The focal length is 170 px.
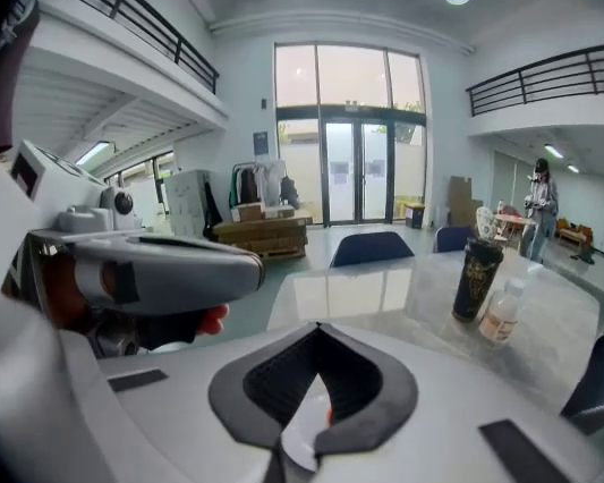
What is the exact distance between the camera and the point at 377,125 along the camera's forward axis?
10.487 feet

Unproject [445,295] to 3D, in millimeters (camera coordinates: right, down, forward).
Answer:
(412, 158, 381)

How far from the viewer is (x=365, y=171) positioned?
11.803ft

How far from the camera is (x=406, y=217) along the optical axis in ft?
12.248

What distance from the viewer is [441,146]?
292.8 cm

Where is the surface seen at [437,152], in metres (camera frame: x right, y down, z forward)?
(3.114, -2.109, 2.983)

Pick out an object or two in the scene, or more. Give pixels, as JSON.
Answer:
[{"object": "shrimp", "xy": [329, 414]}, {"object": "plate", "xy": [300, 441]}]

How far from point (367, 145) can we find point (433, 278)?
3855 mm

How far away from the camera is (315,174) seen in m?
3.666

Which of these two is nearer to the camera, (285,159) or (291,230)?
(291,230)

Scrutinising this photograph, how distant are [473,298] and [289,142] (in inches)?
156.95

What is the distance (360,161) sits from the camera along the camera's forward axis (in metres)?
3.517

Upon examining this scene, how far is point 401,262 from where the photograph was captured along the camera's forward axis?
1.972ft

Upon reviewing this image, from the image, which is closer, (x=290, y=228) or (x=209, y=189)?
(x=290, y=228)

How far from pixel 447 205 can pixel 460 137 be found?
5.903 feet

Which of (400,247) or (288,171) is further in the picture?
(288,171)

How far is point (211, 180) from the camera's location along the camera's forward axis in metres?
3.444

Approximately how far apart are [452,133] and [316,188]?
3.675m
